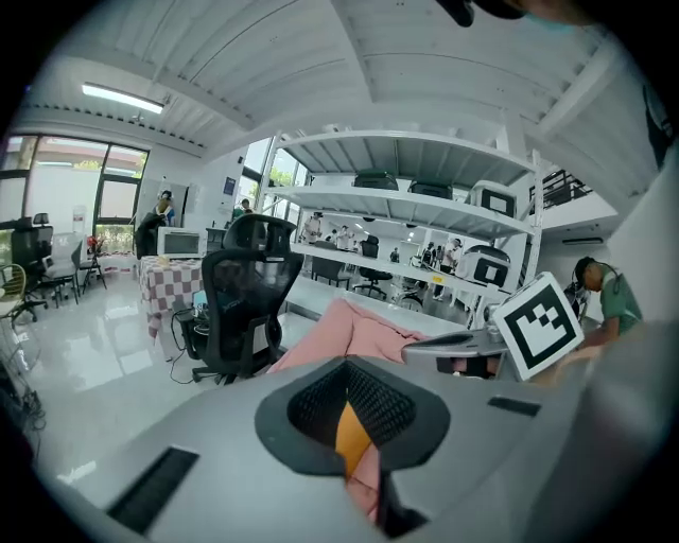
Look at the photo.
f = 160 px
the point at (250, 153) or the point at (213, 211) nearer to camera
Answer in a sentence. Answer: The point at (213, 211) is nearer.
the point at (286, 137) or the point at (382, 176) nearer to camera
Answer in a sentence. Answer: The point at (382, 176) is nearer.
the point at (255, 168) or the point at (315, 162) nearer to camera
Answer in a sentence. Answer: The point at (315, 162) is nearer.
Need depth of the point at (307, 279) from the camera. In metres, please. Tell me briefly. Answer: Approximately 1.8 metres.
how far away is the point at (286, 137) from the point at (307, 279)
In metres, please. Answer in a sentence. Answer: They're about 4.9 metres apart.
Give an estimate of the distance between the point at (213, 211) and the point at (315, 162). In metres, please. Tell me briefly. Answer: About 3.5 metres, straight-line.
